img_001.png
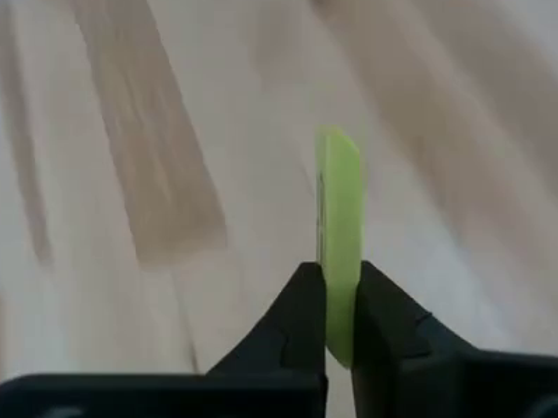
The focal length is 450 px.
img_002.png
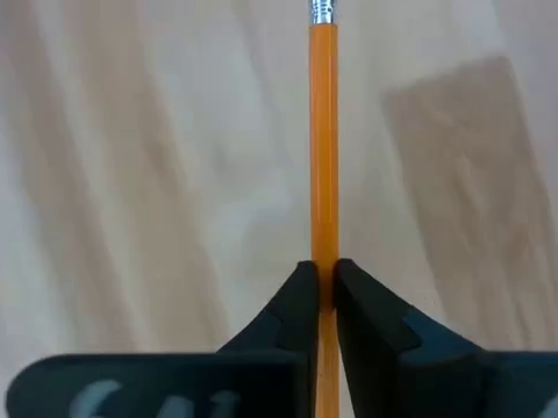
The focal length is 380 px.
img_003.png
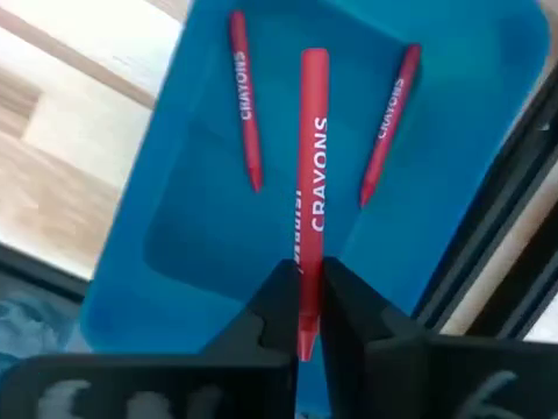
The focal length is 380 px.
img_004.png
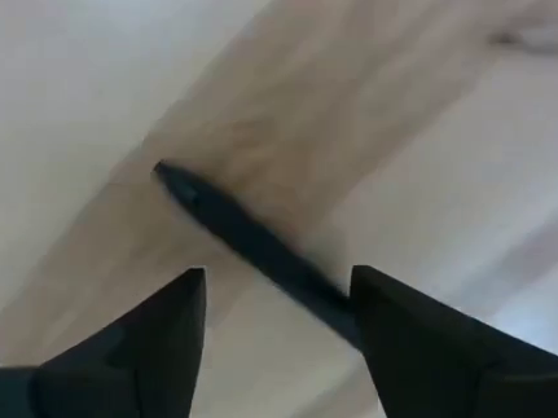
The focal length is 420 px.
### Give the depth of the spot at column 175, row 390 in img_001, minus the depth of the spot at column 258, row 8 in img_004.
-5.7 centimeters

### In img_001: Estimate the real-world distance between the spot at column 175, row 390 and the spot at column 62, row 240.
22.2 centimeters

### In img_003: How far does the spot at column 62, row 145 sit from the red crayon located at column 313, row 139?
15.0 centimeters

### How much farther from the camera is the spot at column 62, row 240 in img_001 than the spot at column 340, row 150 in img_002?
8.8 centimeters

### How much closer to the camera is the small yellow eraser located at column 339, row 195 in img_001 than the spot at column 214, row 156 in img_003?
10.0 centimeters

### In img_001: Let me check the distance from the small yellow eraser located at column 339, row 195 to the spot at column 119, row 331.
14.8 centimeters

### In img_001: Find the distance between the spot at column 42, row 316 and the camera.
21.8 centimeters

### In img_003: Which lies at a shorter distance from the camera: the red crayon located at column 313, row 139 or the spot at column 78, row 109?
the red crayon located at column 313, row 139

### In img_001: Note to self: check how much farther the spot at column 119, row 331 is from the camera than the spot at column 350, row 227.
10.7 centimeters

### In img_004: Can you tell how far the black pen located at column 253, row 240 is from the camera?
10.3 centimeters

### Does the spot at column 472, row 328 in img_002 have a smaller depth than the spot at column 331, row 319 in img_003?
no

